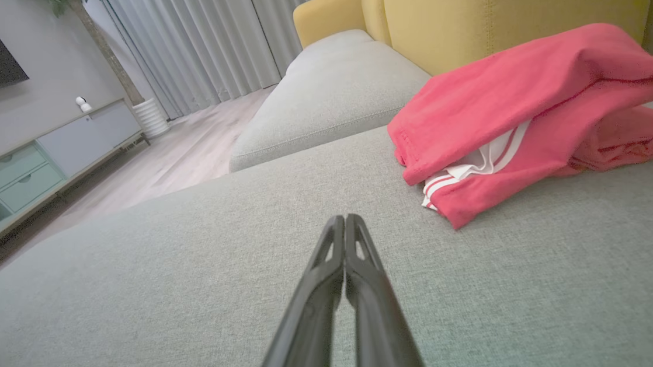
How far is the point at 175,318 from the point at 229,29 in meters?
3.952

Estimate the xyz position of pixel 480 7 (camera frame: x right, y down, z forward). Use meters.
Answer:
(0.266, -0.305, 0.495)

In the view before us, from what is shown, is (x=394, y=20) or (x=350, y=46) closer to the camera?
(x=394, y=20)

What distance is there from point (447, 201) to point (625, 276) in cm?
11.2

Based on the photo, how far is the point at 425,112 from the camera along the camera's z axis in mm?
303

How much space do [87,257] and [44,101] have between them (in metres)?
3.034

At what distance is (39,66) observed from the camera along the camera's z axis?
98.76 inches

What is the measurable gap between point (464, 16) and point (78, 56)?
12.115ft

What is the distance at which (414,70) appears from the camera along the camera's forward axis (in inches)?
30.38

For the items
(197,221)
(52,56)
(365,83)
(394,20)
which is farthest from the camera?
(52,56)

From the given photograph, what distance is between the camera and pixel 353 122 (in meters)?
0.648

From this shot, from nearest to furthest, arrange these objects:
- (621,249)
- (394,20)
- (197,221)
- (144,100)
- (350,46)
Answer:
(621,249) → (197,221) → (394,20) → (350,46) → (144,100)

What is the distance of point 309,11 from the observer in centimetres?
268.0

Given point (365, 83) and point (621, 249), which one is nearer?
point (621, 249)

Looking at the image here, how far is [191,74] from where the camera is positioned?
3.787 meters

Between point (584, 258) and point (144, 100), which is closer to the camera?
point (584, 258)

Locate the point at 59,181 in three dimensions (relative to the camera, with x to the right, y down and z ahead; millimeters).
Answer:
(-1903, -16, 2100)

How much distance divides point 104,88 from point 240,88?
1.431 metres

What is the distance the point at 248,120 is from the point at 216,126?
369 millimetres

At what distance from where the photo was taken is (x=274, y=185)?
0.371 meters

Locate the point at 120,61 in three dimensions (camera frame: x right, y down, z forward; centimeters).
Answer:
(-231.6, -136.9, 337.4)

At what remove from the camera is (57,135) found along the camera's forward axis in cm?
216.1

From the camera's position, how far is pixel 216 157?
1.949 m
